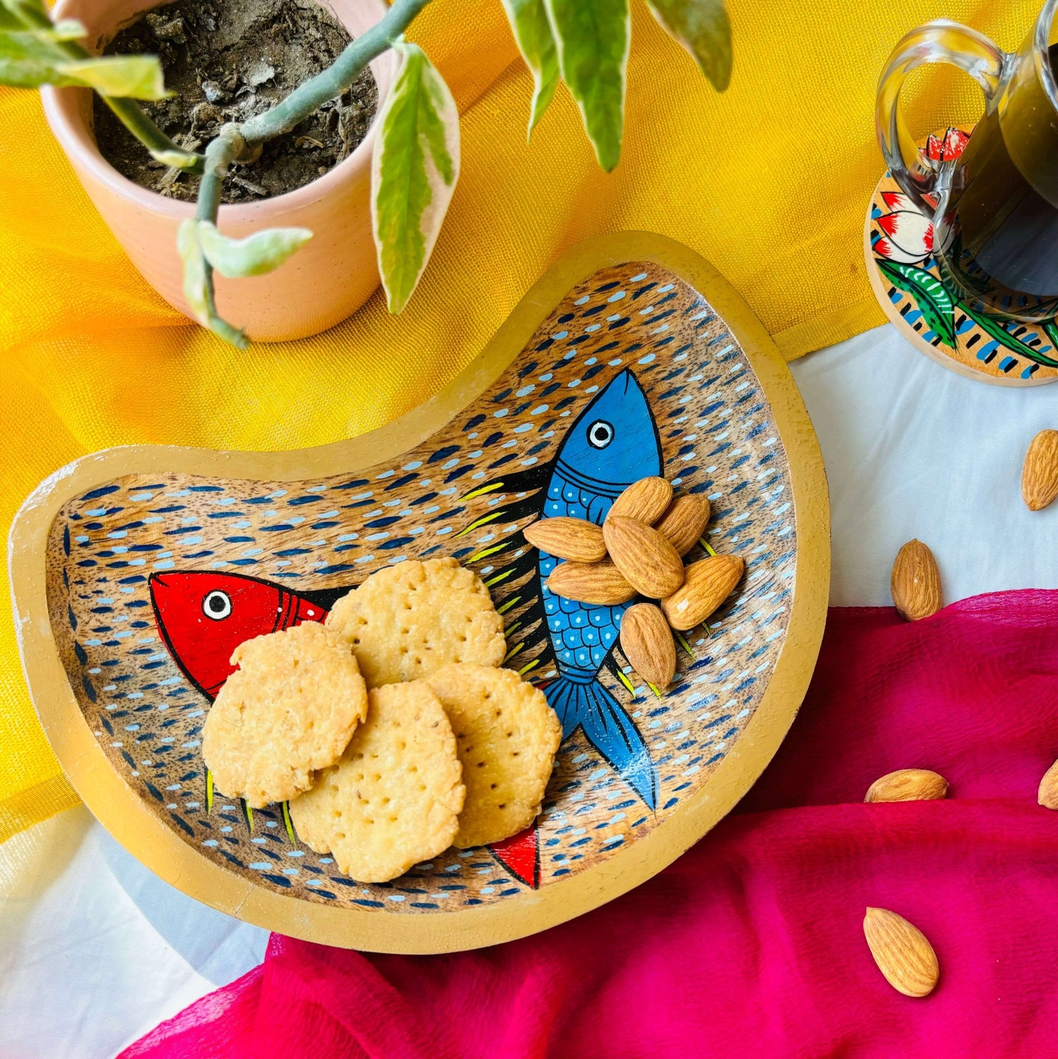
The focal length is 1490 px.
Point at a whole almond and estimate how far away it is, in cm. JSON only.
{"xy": [901, 952], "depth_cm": 35.4}
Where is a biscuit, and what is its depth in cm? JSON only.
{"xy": [388, 789], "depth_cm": 33.8}
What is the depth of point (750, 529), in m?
0.362
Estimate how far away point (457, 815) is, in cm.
33.4
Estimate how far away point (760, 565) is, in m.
0.358
